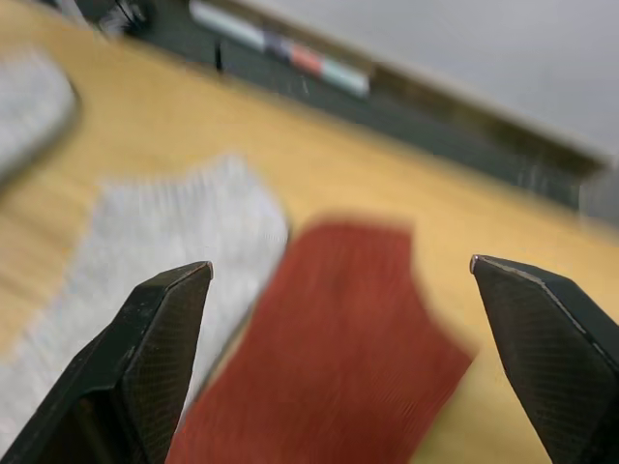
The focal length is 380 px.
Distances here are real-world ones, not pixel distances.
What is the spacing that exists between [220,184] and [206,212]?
0.020m

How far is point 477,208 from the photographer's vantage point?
0.777ft

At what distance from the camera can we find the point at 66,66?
262 mm

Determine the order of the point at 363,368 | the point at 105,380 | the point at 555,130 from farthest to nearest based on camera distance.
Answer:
the point at 555,130 → the point at 363,368 → the point at 105,380

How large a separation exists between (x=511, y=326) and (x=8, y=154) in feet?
0.884

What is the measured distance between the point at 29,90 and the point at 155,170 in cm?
10.2

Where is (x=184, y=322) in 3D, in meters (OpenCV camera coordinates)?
(-0.028, 0.021, 0.086)

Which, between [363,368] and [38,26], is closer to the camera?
[363,368]

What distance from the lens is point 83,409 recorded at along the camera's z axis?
5.6 cm

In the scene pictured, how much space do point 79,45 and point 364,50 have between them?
0.823 m

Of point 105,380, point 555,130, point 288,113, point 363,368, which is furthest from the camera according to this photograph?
point 555,130

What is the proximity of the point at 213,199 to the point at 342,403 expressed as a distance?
13.2 centimetres

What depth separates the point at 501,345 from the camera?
89mm

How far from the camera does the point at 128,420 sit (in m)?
0.060

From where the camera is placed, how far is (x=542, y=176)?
0.999 metres

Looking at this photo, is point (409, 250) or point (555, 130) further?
point (555, 130)

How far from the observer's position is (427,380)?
189 mm

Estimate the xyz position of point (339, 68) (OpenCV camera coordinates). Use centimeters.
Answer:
(8.5, -44.1, 102.7)

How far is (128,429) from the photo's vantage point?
61 millimetres

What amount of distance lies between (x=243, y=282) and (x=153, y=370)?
5.38 inches

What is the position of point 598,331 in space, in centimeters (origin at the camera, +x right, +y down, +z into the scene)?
(4.9, 1.7, 6.2)

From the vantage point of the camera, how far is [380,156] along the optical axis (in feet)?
0.815

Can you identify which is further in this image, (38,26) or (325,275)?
(38,26)
